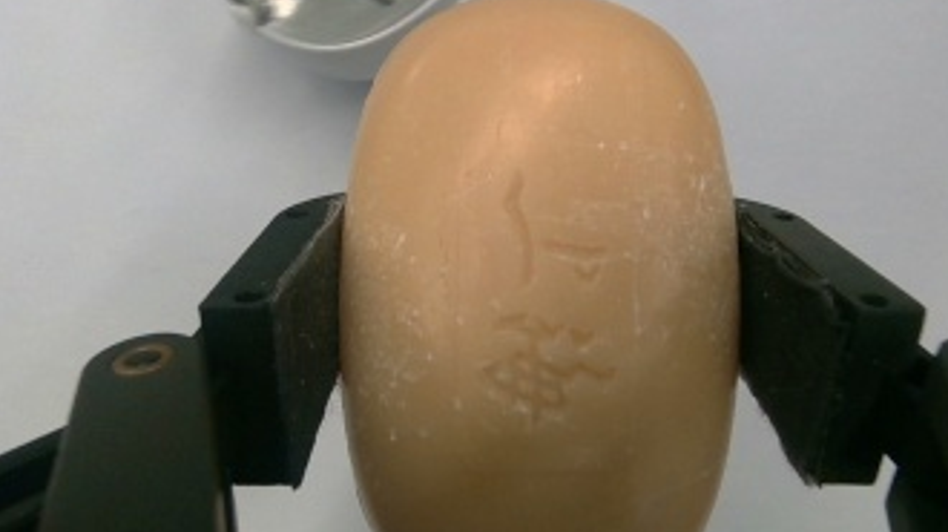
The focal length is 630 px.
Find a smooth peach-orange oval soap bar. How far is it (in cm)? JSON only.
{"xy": [541, 277], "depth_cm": 7.6}
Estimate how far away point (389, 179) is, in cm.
8.2
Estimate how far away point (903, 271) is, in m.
0.21
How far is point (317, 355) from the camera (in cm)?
8.4
